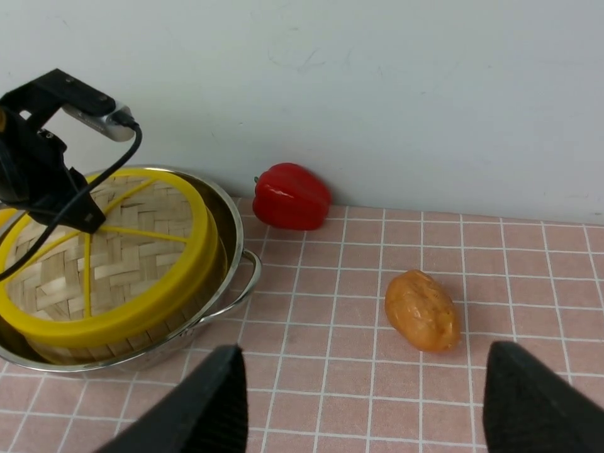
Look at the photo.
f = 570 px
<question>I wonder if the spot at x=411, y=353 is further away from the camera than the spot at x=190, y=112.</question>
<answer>No.</answer>
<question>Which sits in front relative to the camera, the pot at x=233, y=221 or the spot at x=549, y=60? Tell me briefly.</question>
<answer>Pretty sure it's the spot at x=549, y=60.</answer>
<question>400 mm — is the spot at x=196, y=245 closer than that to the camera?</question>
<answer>No.</answer>
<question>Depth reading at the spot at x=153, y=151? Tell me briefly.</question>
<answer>Close to 747 mm.</answer>
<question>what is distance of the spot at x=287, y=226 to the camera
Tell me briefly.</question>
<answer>Somewhere near 699 mm.</answer>
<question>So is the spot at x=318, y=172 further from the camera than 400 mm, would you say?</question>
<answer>Yes.</answer>
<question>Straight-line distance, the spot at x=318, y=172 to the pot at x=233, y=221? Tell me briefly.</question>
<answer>136 mm or so.</answer>
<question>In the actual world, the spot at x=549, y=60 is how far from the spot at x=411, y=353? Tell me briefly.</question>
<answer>321 mm or so.</answer>
